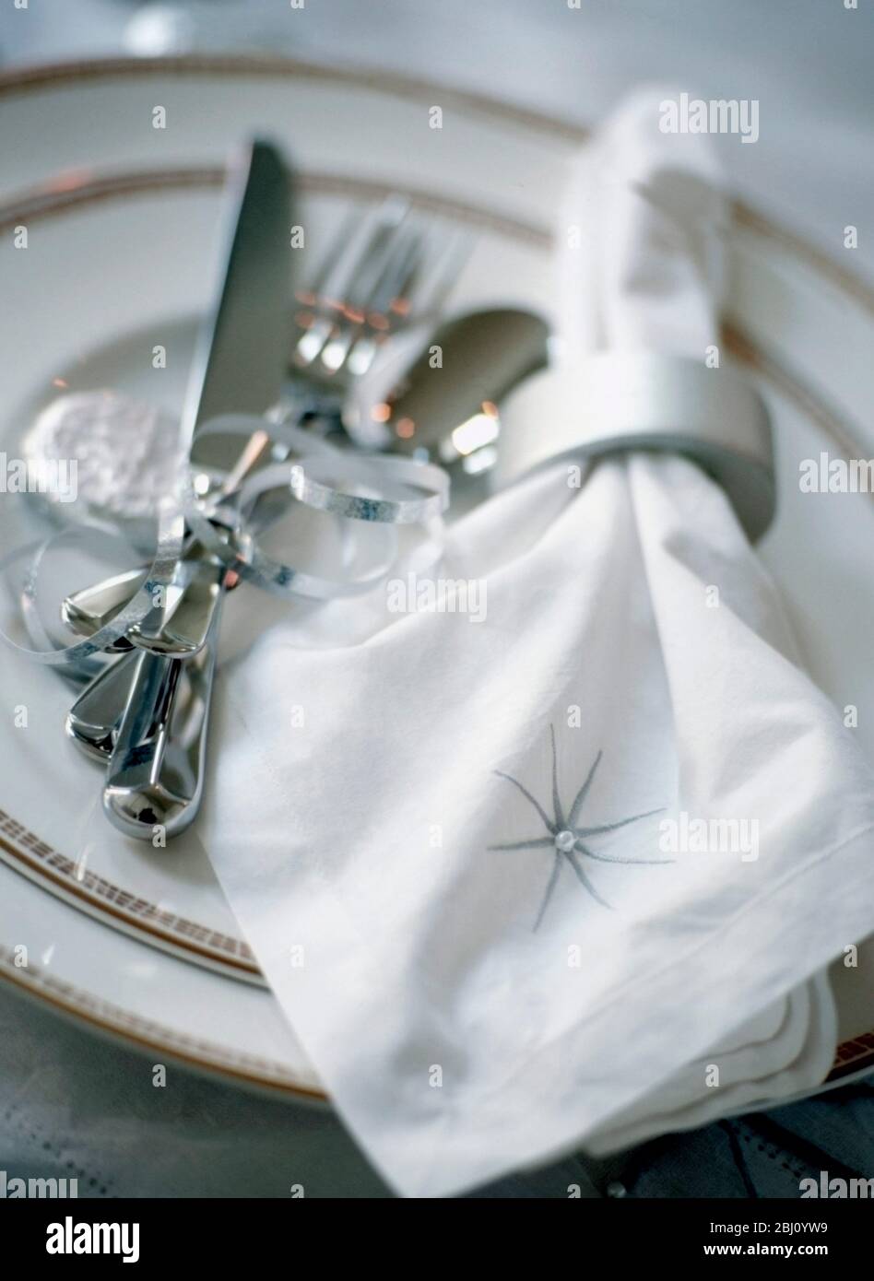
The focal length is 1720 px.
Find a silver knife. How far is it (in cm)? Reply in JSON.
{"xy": [212, 393], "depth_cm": 39.0}
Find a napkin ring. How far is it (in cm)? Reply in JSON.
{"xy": [647, 423], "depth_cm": 36.9}
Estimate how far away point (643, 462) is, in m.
0.372
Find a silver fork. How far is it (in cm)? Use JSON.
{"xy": [325, 371], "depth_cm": 42.7}
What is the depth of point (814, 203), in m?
0.523
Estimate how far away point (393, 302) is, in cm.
45.1
